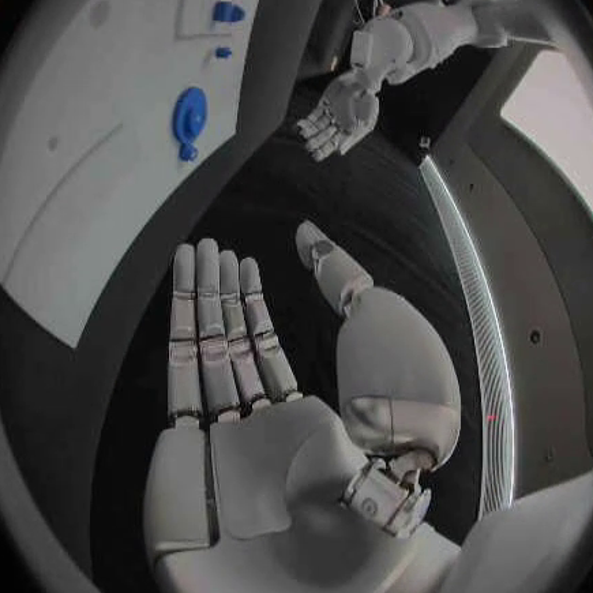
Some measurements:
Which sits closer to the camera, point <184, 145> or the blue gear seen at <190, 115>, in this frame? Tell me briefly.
The blue gear seen at <190, 115> sits closer.
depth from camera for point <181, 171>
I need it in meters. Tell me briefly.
Roughly 0.21 m.
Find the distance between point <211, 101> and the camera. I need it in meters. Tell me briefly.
Looks like 0.20 m.
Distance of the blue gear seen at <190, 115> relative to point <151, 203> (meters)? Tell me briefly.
Estimated: 0.10 m.
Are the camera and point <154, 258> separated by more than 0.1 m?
Yes.
